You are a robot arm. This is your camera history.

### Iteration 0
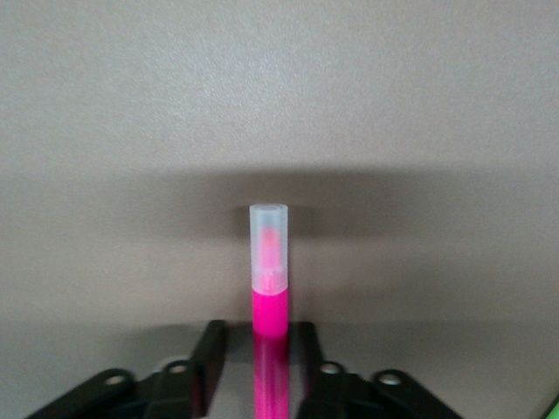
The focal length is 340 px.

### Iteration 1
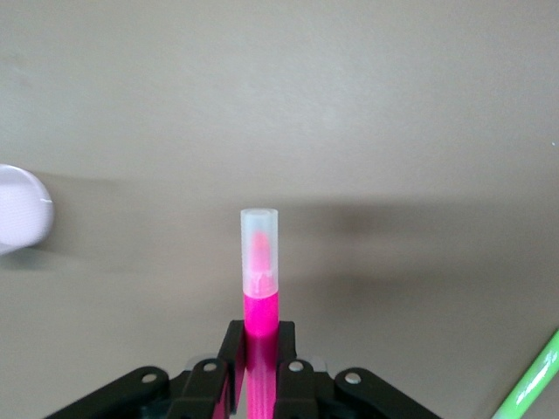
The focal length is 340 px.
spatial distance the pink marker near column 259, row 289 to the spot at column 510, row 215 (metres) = 0.24
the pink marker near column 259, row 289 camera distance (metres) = 0.14
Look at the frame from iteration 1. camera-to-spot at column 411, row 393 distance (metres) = 0.32
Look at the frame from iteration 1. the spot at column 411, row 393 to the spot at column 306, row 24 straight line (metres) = 0.34
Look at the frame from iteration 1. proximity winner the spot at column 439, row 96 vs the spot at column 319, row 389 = spot at column 319, row 389
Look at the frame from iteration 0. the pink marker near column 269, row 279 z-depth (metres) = 0.14
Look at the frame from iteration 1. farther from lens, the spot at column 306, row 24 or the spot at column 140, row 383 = spot at column 306, row 24
